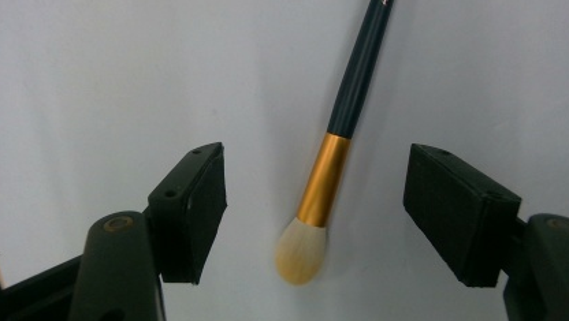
Depth estimate for the brush at (334, 176), please.
Answer:
14.6 cm
Roughly how far is pixel (64, 176) from the brush at (334, 176) in the actual scene?
Answer:
15.9 cm
Please report the distance between the lens and pixel (498, 297).
Answer:
15.3 cm
Which is at less depth: pixel (64, 176) or pixel (200, 51)?
Answer:
pixel (200, 51)
Tell me which of pixel (540, 241) and pixel (322, 51) sits nearer to the lens.
Answer:
pixel (540, 241)
What is the distance between the camera and pixel (417, 239)?
Answer:
15.4 cm
